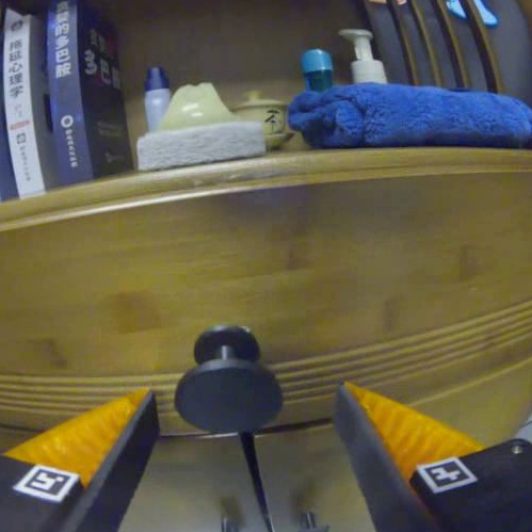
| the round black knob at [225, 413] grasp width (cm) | 3 |
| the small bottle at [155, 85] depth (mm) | 342 |
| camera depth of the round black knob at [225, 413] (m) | 0.11 |
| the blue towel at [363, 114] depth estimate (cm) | 19 |
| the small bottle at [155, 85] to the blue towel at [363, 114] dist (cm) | 27 |
